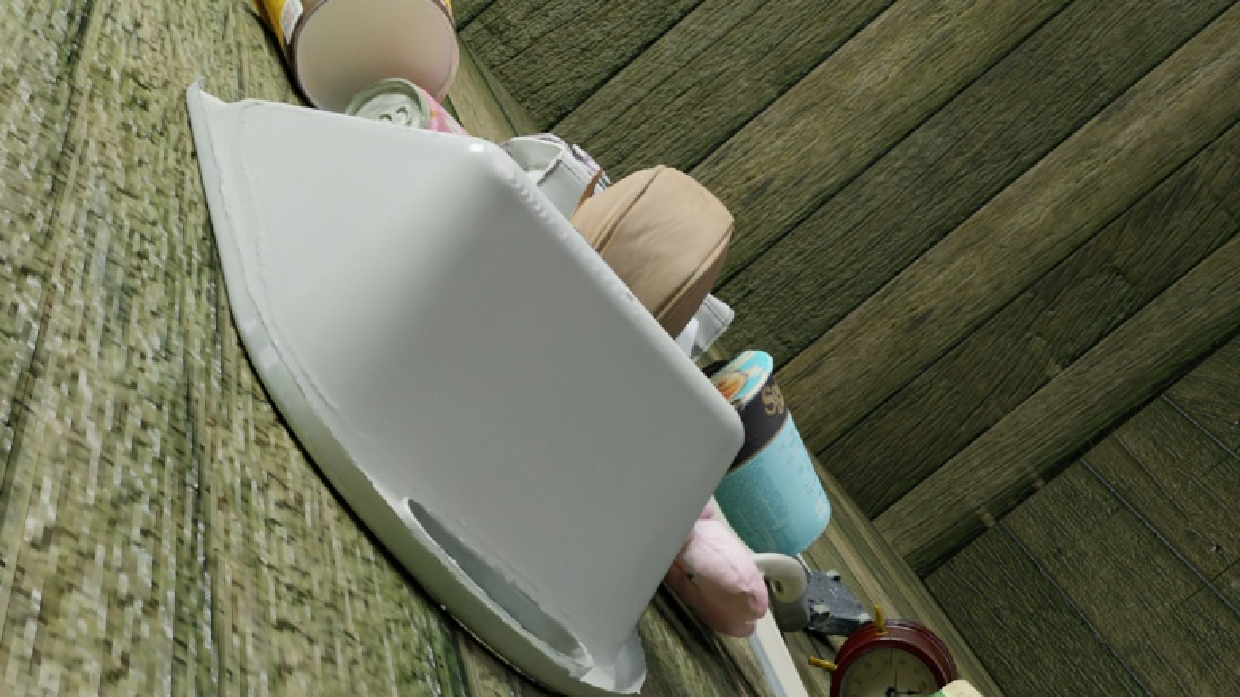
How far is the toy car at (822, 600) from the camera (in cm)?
112.8
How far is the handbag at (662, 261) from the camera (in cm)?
88.6
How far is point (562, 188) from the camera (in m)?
1.10
